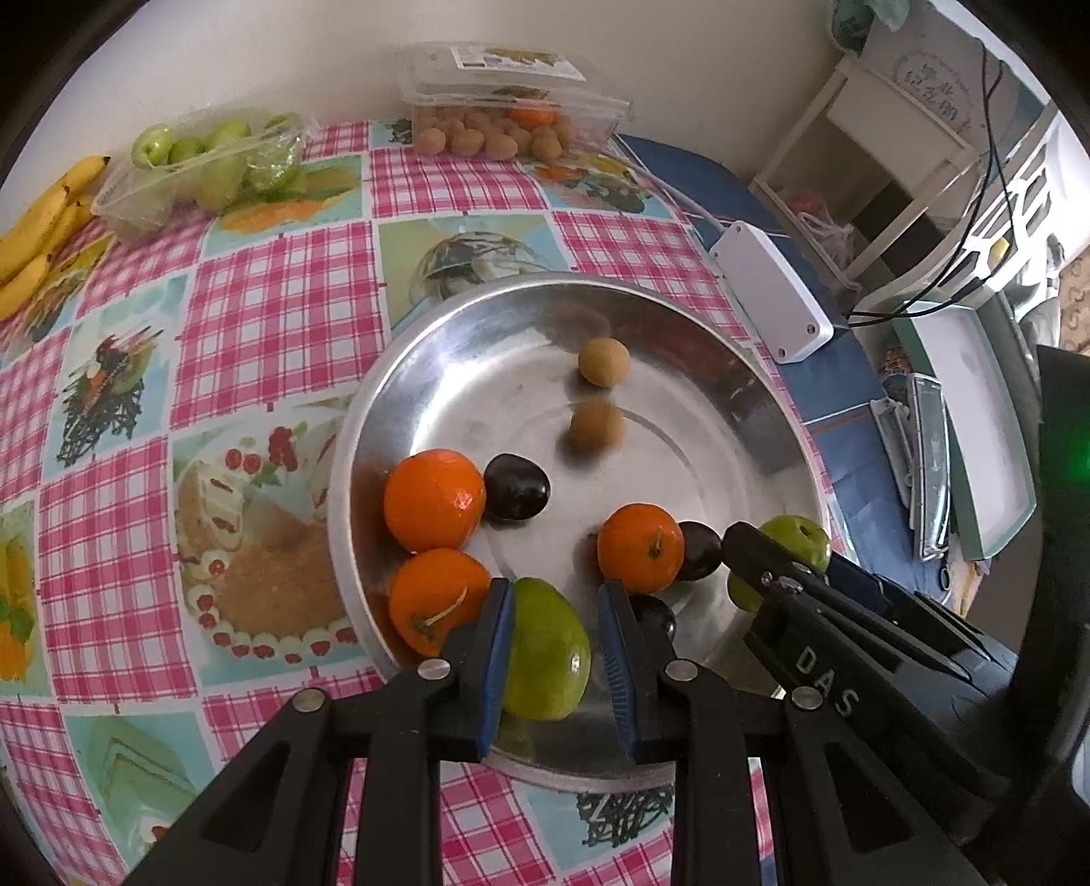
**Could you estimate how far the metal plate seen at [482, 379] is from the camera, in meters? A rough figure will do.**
0.19 meters

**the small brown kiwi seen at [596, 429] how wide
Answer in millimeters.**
26 millimeters

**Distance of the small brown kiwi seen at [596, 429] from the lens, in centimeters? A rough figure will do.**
19 centimeters

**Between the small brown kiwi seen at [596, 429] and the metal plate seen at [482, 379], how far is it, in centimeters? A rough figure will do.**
6 centimeters

